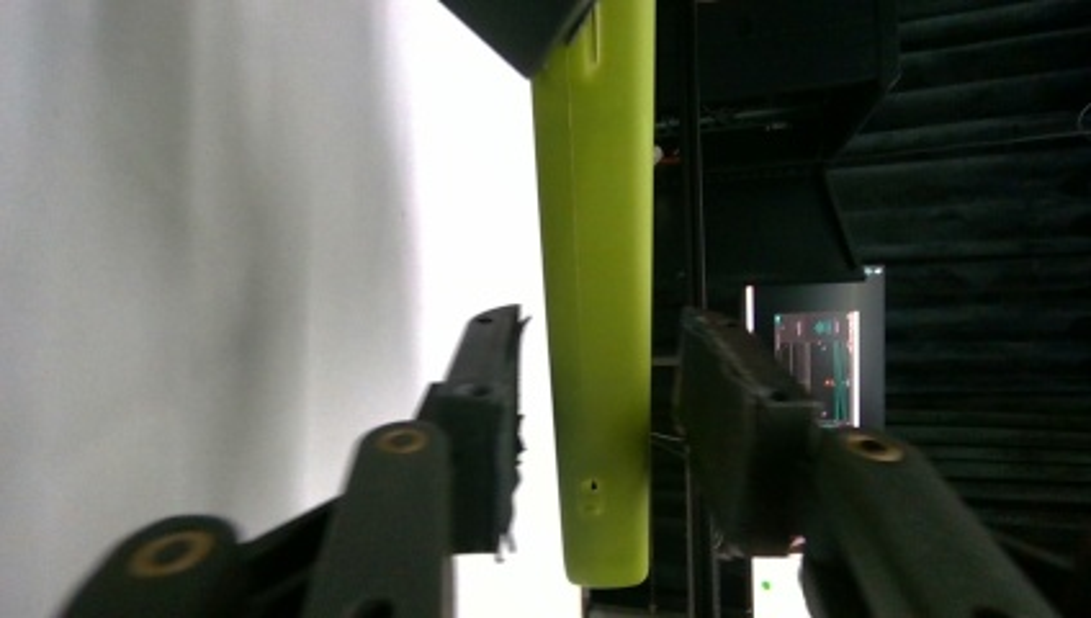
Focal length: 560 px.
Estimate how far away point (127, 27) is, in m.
0.11
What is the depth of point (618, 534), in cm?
11.6
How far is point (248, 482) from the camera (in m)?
0.14
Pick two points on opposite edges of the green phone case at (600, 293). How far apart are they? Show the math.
Actual span ≈ 1.7 cm
Opposite edges: (546, 293), (649, 293)
Apparent span = 649 − 546 = 103 px
